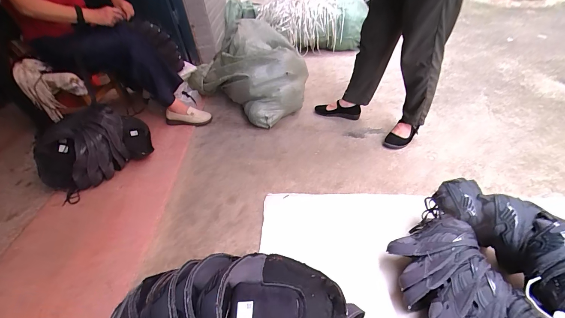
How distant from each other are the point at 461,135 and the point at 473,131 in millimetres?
74

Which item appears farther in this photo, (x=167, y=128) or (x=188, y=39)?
(x=188, y=39)

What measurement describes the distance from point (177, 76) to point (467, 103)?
1.638 metres

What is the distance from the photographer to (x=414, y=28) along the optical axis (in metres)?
1.007

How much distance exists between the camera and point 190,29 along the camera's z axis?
2.225 m

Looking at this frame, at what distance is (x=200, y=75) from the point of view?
5.014 ft

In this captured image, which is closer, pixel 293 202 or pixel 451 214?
pixel 451 214

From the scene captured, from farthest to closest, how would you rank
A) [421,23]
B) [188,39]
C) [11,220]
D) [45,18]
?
1. [188,39]
2. [45,18]
3. [11,220]
4. [421,23]

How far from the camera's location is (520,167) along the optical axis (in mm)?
1130

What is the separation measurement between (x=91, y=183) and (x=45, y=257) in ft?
0.997

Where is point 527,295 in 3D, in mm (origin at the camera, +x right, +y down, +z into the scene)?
(539, 300, 600)

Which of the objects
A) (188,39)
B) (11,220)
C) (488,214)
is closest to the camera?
(488,214)

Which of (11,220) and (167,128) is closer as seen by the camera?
(11,220)

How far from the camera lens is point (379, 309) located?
2.414 feet

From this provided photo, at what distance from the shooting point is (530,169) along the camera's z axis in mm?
1123

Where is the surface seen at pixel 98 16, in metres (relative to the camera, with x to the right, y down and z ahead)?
(-0.870, -0.674, 1.290)

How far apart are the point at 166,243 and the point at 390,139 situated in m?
1.035

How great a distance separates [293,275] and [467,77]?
1.992m

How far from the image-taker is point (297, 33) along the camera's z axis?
2.152m

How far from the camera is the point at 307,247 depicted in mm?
924

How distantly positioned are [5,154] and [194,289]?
1.642m

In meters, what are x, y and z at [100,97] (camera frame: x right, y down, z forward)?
(-1.175, -0.400, 1.762)

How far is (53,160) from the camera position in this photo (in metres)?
1.200
